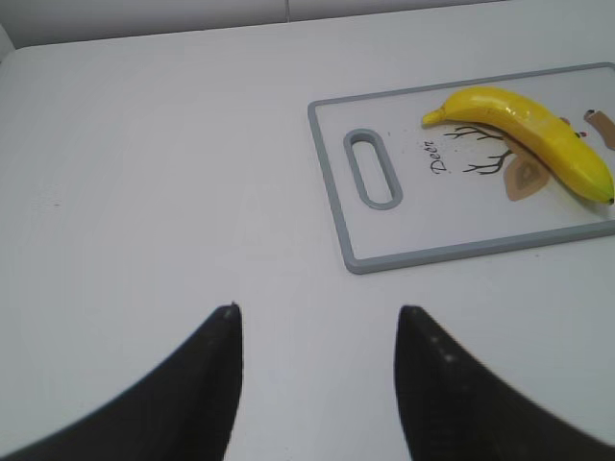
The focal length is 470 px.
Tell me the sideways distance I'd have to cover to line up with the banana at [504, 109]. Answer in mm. Probably 187 mm right.
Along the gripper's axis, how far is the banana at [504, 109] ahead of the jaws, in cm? Roughly 37.5 cm.
